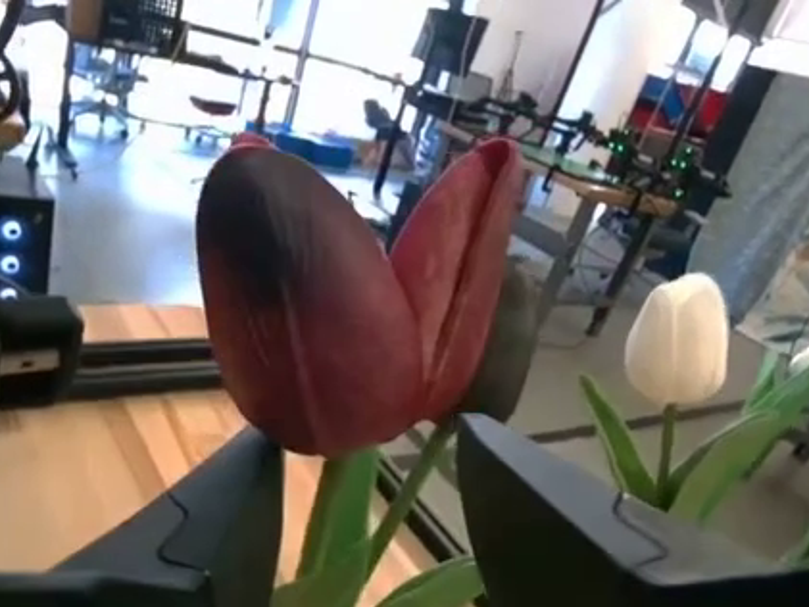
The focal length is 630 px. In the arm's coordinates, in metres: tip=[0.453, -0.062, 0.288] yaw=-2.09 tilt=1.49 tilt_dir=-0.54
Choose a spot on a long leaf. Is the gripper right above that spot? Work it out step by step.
Long leaf: pixel (448, 586)
Spot straight below the gripper: (386, 445)
Offset right in the picture: about 0.034 m
Offset up in the picture: about 0.025 m, ignoring height (the point only appears below the landing spot because of the viewpoint)
Picture right, in the arm's axes = (cos(yaw), sin(yaw)) = (cos(-2.09), sin(-2.09)) = (-0.496, -0.868)
Picture up, in the arm's axes = (-sin(yaw), cos(yaw)) = (0.868, -0.496)
Move = offset right * picture right + offset up * picture up = 0.034 * (-0.496, -0.868) + 0.025 * (0.868, -0.496) = (0.005, -0.042) m
New position = tip + move = (0.453, -0.062) + (0.005, -0.042) = (0.458, -0.104) m
Length of the move = sqrt(0.005^2 + (-0.042)^2) = 0.042 m
Lined up (within 0.02 m)? 0.042 >= 0.02, so no
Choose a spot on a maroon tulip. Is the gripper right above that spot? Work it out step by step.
Maroon tulip: pixel (350, 329)
Spot straight below the gripper: (386, 445)
Offset right in the picture: about -0.013 m
Offset up in the picture: about -0.006 m, ignoring height (the point only appears above the landing spot because of the viewpoint)
Picture right, in the arm's axes = (cos(yaw), sin(yaw)) = (cos(-2.09), sin(-2.09)) = (-0.496, -0.868)
Picture up, in the arm's axes = (-sin(yaw), cos(yaw)) = (0.868, -0.496)
Move = offset right * picture right + offset up * picture up = -0.013 * (-0.496, -0.868) + (-0.006) * (0.868, -0.496) = (0.001, 0.014) m
New position = tip + move = (0.453, -0.062) + (0.001, 0.014) = (0.454, -0.048) m
Length of the move = sqrt(0.001^2 + 0.014^2) = 0.014 m
Lined up (within 0.02 m)? 0.014 < 0.02, so yes
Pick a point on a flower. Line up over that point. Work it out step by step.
Flower: pixel (679, 333)
Spot straight below the gripper: (386, 445)
Offset right in the picture: about 0.114 m
Offset up in the picture: about 0.104 m
Picture right, in the arm's axes = (cos(yaw), sin(yaw)) = (cos(-2.09), sin(-2.09)) = (-0.496, -0.868)
Picture up, in the arm's axes = (-sin(yaw), cos(yaw)) = (0.868, -0.496)
Move = offset right * picture right + offset up * picture up = 0.114 * (-0.496, -0.868) + 0.104 * (0.868, -0.496) = (0.034, -0.151) m
New position = tip + move = (0.453, -0.062) + (0.034, -0.151) = (0.487, -0.213) m
Length of the move = sqrt(0.034^2 + (-0.151)^2) = 0.155 m
Lined up to begin with (within 0.02 m)? 0.155 >= 0.02, so no
